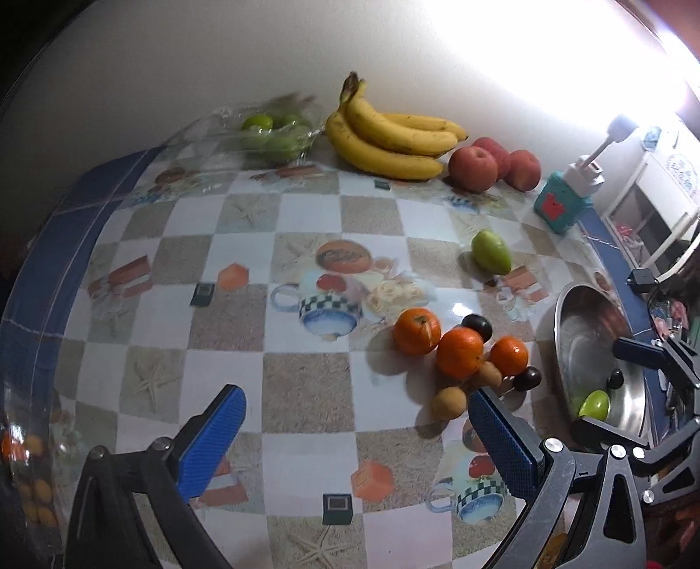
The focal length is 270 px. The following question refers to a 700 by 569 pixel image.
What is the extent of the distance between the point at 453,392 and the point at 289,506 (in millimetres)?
144

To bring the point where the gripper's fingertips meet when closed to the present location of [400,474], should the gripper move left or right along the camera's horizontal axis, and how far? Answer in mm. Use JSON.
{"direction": "right", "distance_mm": 33}

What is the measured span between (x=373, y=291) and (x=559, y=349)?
7.47 inches

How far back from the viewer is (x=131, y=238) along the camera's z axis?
226 millimetres

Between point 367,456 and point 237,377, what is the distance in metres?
0.11

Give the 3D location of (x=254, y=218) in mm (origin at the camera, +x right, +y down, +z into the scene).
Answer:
(-106, -95, 260)

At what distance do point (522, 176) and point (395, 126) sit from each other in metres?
0.26

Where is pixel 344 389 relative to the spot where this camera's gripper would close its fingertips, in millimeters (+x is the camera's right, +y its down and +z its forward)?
(-8, 26, 63)

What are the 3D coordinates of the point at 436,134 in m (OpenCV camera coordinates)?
(0.112, -0.237, 0.300)

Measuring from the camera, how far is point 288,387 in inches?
7.39

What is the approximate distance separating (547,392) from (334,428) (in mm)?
213

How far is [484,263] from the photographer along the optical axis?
0.26 meters

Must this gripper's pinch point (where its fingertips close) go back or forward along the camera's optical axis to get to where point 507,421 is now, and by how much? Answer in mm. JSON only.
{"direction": "back", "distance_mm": 52}

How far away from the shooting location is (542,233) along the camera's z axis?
0.34m

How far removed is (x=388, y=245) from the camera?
26.7cm

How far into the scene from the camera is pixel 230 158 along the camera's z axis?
0.32 meters

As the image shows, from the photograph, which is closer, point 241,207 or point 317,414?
point 317,414

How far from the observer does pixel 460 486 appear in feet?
0.54

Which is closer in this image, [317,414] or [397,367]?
[317,414]

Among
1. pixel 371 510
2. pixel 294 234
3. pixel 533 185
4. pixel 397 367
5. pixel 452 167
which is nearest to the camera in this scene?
pixel 371 510

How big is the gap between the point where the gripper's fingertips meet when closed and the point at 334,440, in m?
0.07

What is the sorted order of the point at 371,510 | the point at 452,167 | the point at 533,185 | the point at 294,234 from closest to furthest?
the point at 371,510 < the point at 294,234 < the point at 452,167 < the point at 533,185

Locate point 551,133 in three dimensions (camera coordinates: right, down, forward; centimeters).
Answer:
(41.9, -37.3, 36.5)

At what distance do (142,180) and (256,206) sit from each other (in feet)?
0.76

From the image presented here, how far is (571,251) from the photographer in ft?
1.10

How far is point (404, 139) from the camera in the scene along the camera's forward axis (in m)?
0.29

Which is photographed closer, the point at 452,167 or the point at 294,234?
the point at 294,234
